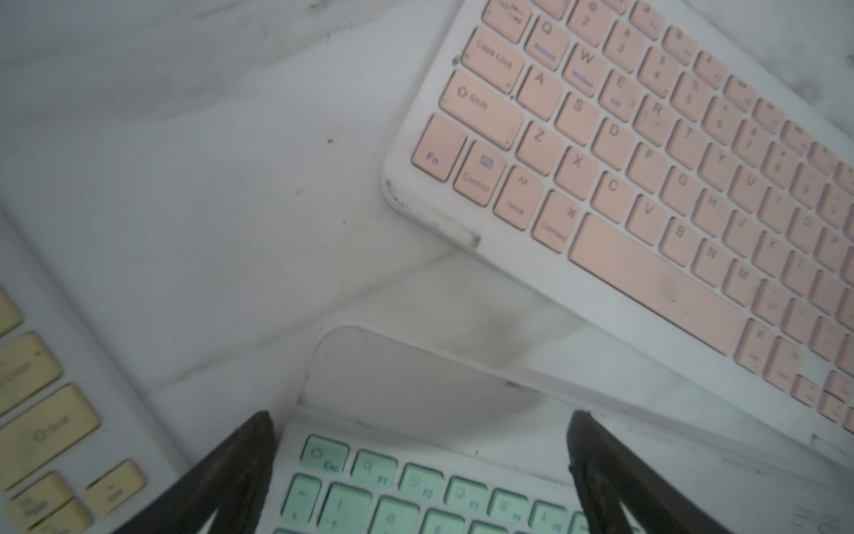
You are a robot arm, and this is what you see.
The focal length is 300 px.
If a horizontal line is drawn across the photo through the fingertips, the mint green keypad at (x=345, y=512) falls below it.
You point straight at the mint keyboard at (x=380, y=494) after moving 0.015 meters left and 0.024 meters down.
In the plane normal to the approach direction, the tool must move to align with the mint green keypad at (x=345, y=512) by 0.026 meters left and 0.027 meters down.
